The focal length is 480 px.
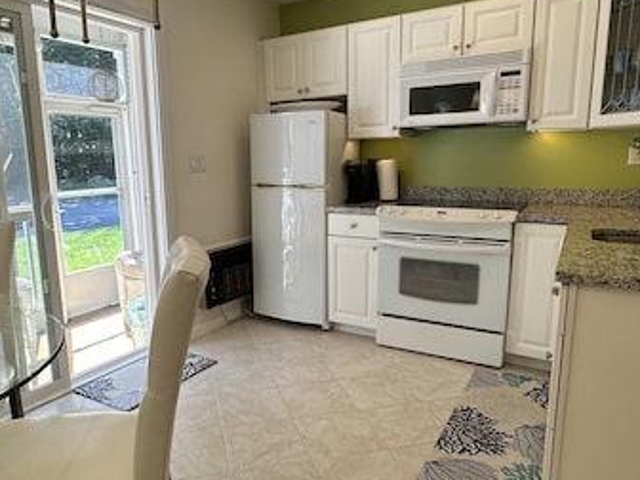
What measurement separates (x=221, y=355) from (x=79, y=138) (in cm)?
179

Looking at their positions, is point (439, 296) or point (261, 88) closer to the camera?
point (439, 296)

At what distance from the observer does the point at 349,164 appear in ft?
11.5

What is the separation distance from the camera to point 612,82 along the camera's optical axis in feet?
9.02

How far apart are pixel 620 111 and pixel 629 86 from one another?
0.41ft

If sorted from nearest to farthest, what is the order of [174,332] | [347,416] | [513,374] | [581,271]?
1. [174,332]
2. [581,271]
3. [347,416]
4. [513,374]

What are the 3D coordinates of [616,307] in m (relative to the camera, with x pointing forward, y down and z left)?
(1.43, 0.19, -0.82)

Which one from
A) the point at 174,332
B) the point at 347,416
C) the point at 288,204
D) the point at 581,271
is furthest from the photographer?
the point at 288,204

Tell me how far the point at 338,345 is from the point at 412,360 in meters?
0.51

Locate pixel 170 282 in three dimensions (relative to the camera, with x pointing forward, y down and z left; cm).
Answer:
(107, 10, 34)

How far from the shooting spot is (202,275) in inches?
43.7

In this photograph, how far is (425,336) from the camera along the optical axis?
10.2 ft

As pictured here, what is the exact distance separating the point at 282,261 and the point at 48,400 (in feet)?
5.67

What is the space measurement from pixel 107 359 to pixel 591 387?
262 cm

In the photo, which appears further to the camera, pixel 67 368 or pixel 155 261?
pixel 155 261

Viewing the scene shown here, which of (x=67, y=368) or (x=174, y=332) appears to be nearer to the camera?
(x=174, y=332)

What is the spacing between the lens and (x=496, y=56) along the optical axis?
9.79 feet

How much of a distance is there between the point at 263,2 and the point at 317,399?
2982 mm

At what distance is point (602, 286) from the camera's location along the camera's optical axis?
1.43 m

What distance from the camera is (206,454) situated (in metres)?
2.06

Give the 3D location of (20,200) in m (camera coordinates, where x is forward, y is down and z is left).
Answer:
(2.32, -0.19, 1.51)

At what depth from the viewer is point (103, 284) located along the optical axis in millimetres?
3932

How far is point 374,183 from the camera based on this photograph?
11.9ft
